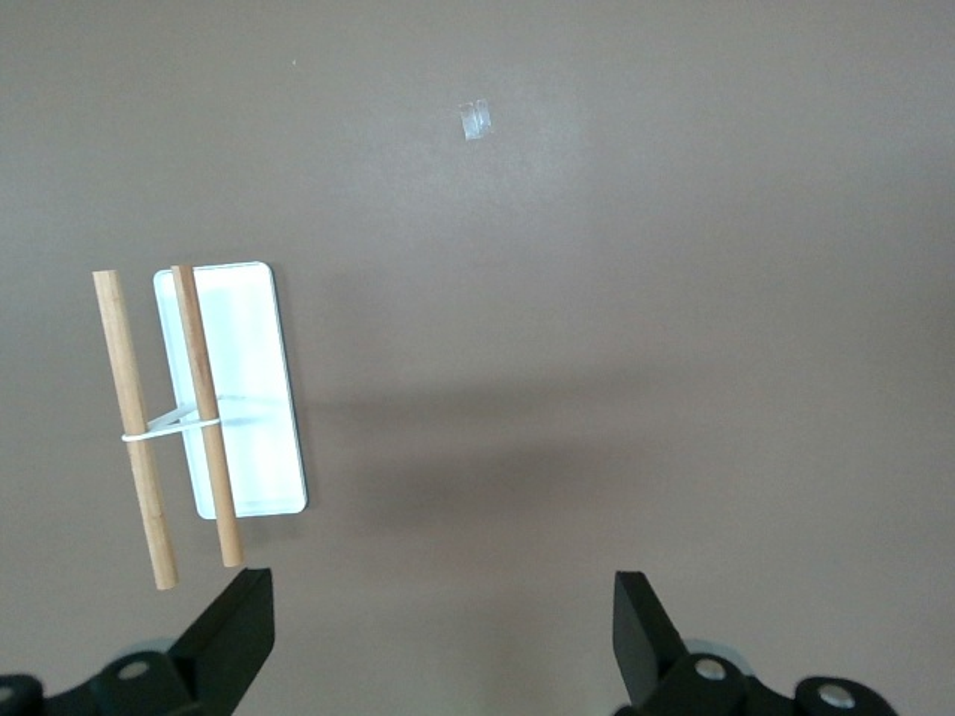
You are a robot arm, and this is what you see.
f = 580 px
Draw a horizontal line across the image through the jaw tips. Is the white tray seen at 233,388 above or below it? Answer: In the image, the white tray seen at 233,388 is above the jaw tips.
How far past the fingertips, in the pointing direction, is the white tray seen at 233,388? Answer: Roughly 0.372 metres.
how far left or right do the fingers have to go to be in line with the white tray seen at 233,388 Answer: 0.221 metres to the left to line up with the white tray seen at 233,388.
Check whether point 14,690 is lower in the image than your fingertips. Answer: Yes.
